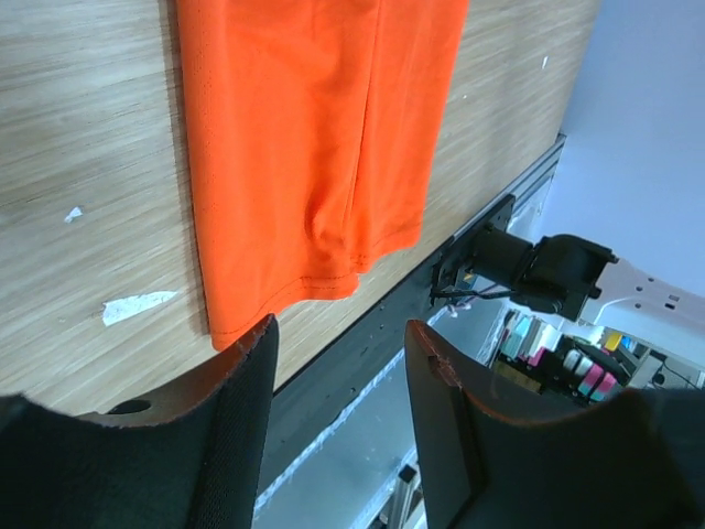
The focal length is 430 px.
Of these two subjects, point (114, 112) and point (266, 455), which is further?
point (266, 455)

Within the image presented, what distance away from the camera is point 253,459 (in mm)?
105

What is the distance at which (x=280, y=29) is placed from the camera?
0.609 ft

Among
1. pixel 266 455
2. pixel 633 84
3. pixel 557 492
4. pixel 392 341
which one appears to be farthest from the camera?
pixel 633 84

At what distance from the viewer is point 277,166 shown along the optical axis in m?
0.222

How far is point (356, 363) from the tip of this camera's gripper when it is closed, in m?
0.282

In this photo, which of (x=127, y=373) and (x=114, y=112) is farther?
(x=127, y=373)

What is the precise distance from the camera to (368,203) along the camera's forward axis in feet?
0.931

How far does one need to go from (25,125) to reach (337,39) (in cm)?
13.8

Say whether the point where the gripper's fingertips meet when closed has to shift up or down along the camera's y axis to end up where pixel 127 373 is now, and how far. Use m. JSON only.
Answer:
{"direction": "down", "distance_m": 0.034}

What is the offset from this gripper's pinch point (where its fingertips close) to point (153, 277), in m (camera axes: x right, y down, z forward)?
(-0.089, -0.014, 0.049)

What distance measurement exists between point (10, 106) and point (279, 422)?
0.283 m

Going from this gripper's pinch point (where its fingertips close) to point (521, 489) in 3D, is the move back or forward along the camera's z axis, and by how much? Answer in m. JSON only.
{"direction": "back", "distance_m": 0.092}

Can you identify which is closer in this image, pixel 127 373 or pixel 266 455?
pixel 127 373

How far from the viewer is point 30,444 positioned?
0.116ft

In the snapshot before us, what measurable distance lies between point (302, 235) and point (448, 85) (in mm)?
179

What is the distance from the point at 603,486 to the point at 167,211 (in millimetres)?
187

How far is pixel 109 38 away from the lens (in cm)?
14.3

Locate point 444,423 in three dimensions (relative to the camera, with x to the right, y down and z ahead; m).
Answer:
(0.019, 0.032, 0.088)

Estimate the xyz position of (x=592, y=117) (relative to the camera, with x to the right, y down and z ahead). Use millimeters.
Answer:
(368, -231, 661)

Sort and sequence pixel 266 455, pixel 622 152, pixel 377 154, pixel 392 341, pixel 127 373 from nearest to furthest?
pixel 127 373 → pixel 377 154 → pixel 266 455 → pixel 392 341 → pixel 622 152

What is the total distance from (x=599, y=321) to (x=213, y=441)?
1.546ft

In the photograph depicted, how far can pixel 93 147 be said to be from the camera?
154 millimetres

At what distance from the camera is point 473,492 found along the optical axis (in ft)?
0.228

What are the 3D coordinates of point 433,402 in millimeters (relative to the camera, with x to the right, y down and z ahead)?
(18, 31, 98)

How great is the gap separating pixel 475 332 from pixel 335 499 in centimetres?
38.2

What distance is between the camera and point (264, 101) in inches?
7.82
